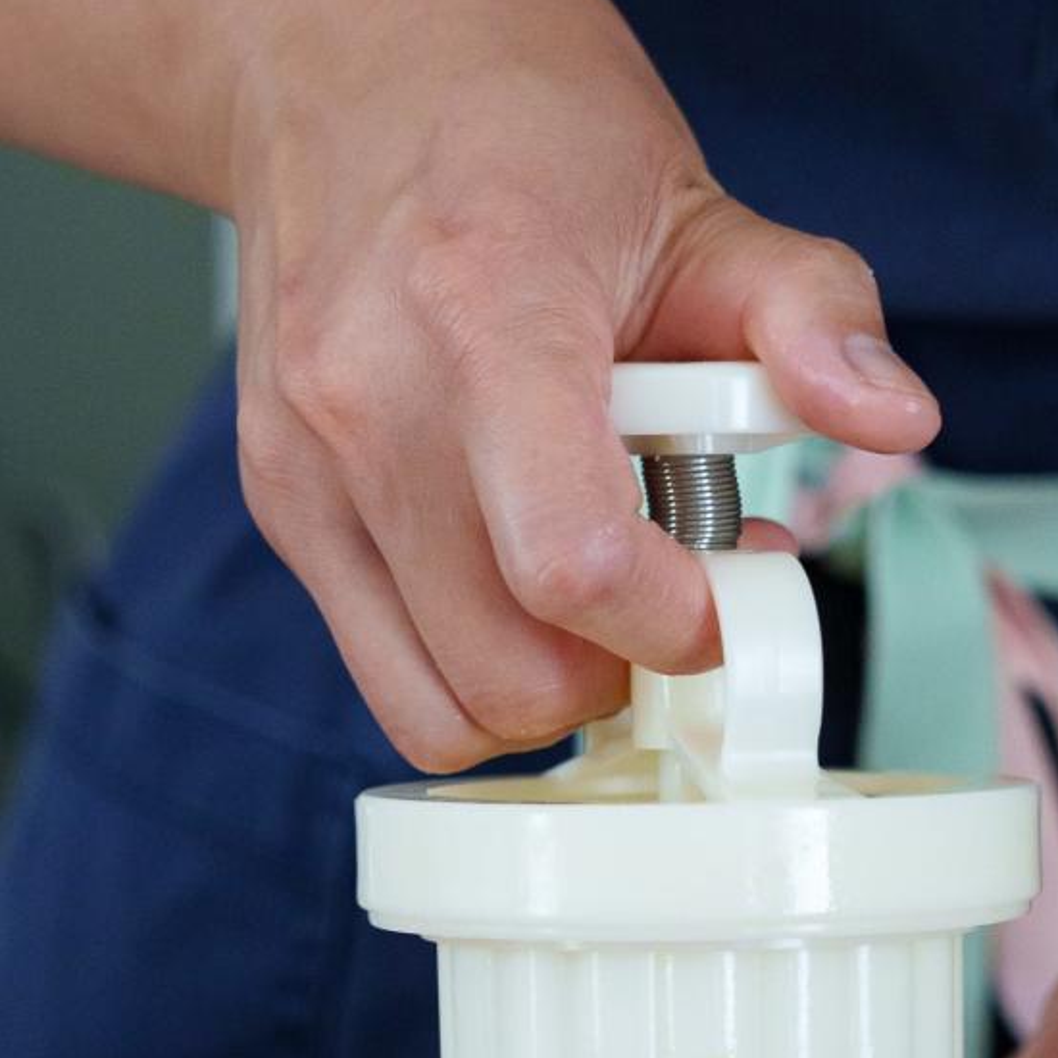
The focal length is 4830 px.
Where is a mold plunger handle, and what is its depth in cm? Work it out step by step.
Location: (753, 595)
Opposite edges: (691, 366), (753, 793)
Apparent size = sqrt((753 - 691)^2 + (793 - 366)^2) = 431 px
True size ≈ 6.1 cm
Depth = focal length * true size / apparent size = 4830 * 6.1 / 431 = 68.4 cm
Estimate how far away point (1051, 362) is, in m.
0.990
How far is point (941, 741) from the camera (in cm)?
94.5
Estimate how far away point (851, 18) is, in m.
0.965
